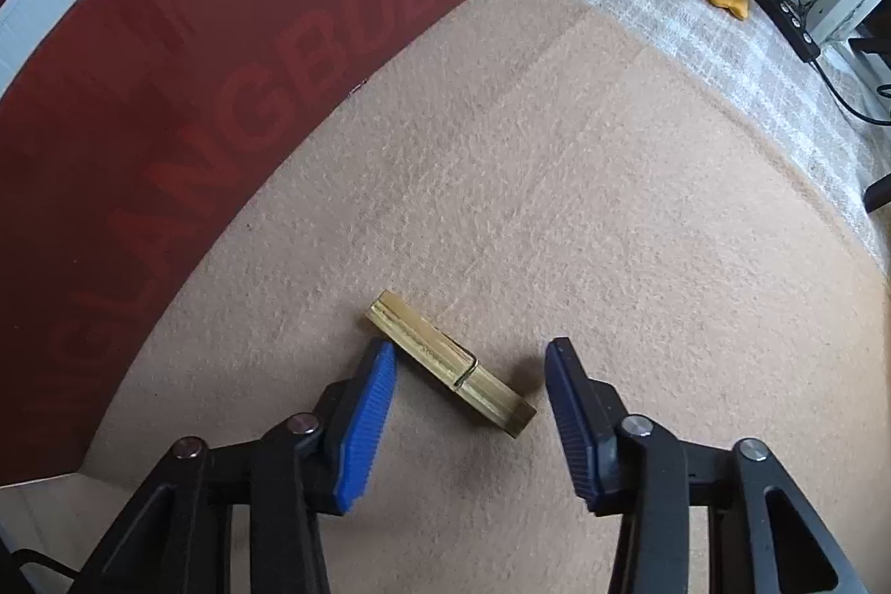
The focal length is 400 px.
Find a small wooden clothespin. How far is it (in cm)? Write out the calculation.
Pixel: (450, 363)
Edges: (437, 379), (464, 347)
Apparent size = √((464 − 437)² + (379 − 347)²) = 42 px
Physical size ≈ 1.2 cm
Depth = focal length × physical size ÷ apparent size = 400 × 1.2 ÷ 42 = 11.4 cm
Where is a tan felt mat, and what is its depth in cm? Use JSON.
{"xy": [597, 154], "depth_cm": 14.8}
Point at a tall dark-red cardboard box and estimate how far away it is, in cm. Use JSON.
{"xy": [204, 103], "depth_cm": 8.8}
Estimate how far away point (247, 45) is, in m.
0.088
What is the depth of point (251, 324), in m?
0.124
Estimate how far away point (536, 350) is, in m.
0.128
